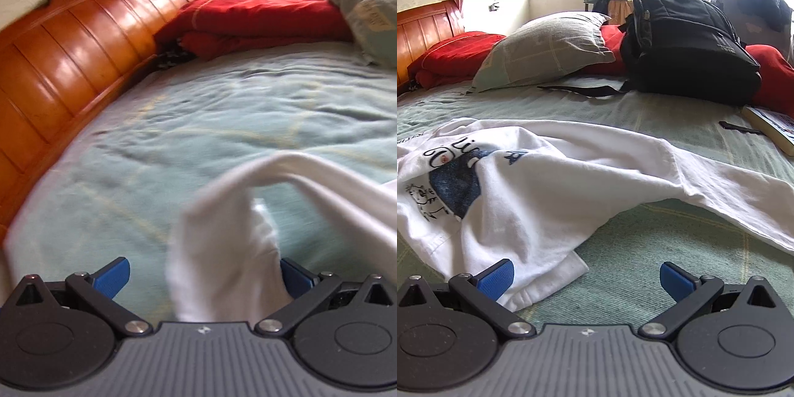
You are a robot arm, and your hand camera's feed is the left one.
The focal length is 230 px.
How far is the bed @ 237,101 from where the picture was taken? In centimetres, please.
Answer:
33.1cm
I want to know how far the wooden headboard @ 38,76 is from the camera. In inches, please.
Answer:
20.4in
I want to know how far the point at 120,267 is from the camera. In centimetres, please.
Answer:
12.5cm
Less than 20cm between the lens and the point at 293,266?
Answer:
yes
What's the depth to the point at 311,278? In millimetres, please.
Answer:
92mm
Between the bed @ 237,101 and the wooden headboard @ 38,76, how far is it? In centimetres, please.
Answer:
65.0cm
